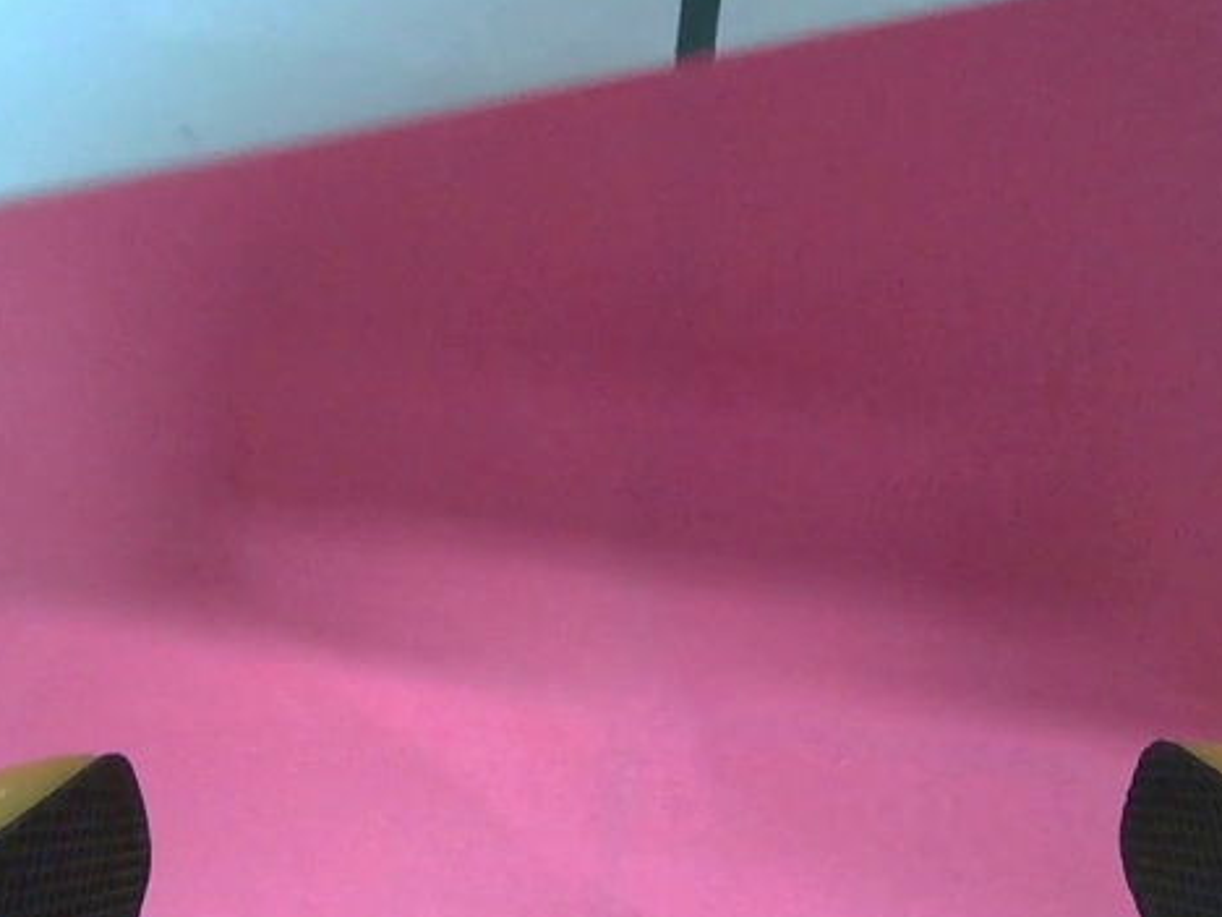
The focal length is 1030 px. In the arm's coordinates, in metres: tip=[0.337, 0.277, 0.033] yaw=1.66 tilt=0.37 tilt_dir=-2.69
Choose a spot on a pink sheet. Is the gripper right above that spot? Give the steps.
Pink sheet: at (630, 544)
Where the gripper would land: (659, 706)
Offset right in the image ≈ -0.003 m
Offset up in the image ≈ 0.018 m
Image right, in the arm's axes = (cos(yaw), sin(yaw)) = (cos(1.66), sin(1.66)) = (-0.089, 0.996)
Image up, in the arm's axes = (-sin(yaw), cos(yaw)) = (-0.996, -0.089)
Move = offset right · image right + offset up · image up = -0.003 · (-0.089, 0.996) + 0.018 · (-0.996, -0.089) = (-0.018, -0.005) m
Goal = tip + move = (0.337, 0.277) + (-0.018, -0.005) = (0.319, 0.272) m
Distance to move = √((-0.018)² + (-0.005)²) = 0.019 m
Lined up (within 0.02 m)? 0.019 < 0.02, so yes
